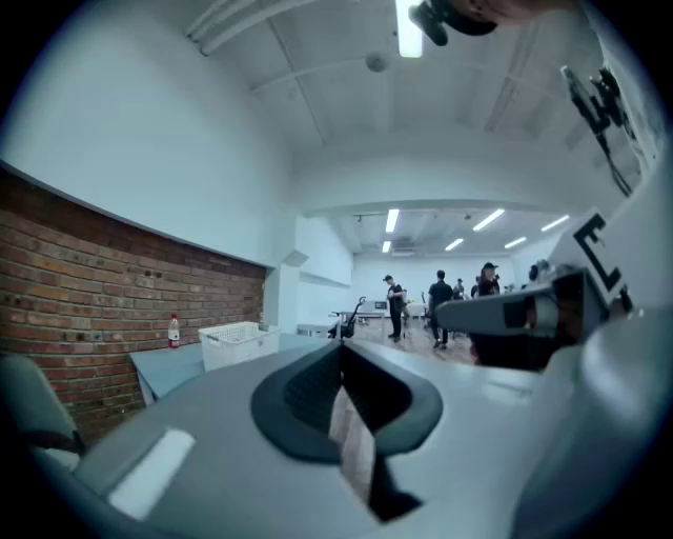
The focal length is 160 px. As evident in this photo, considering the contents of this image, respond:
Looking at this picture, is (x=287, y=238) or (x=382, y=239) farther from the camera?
(x=382, y=239)

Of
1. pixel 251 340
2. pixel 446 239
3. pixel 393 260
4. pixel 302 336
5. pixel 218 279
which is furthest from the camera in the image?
pixel 393 260

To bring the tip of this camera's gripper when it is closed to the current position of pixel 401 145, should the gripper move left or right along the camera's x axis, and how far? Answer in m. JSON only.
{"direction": "right", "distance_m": 0.797}

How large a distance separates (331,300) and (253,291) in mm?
2839

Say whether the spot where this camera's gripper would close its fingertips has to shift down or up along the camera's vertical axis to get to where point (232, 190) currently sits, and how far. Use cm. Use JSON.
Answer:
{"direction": "up", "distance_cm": 63.2}

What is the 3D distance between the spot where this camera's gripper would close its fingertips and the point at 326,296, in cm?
372.8

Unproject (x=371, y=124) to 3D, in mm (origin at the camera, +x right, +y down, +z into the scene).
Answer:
(453, -1893, 1747)

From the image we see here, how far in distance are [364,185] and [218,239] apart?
5.055 ft

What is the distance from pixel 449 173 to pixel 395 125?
105.0 centimetres

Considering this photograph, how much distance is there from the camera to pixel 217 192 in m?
0.92

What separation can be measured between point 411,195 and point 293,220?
132.6 centimetres

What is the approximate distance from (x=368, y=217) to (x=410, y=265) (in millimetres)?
2848

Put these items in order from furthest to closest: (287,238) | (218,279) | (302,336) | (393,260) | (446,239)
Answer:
(393,260) > (446,239) > (287,238) > (302,336) > (218,279)

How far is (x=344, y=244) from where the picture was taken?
524.1 centimetres

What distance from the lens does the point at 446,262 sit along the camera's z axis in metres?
5.26

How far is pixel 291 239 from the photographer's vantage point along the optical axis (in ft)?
5.47

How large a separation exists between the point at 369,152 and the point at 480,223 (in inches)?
153.52

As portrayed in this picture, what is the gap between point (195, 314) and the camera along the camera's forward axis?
841mm

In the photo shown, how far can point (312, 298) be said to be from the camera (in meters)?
2.96

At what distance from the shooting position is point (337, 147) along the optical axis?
1.92m

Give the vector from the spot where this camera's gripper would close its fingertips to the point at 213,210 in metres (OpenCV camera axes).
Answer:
(-0.871, -0.419, 0.795)

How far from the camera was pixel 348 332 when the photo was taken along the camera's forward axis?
2.83m

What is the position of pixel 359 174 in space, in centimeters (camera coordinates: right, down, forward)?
(24.5, -106.0, 174.8)

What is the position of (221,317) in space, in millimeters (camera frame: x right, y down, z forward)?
(-933, 436, 1059)

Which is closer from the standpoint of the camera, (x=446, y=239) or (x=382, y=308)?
(x=382, y=308)

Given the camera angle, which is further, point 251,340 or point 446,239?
point 446,239

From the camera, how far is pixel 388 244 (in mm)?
5558
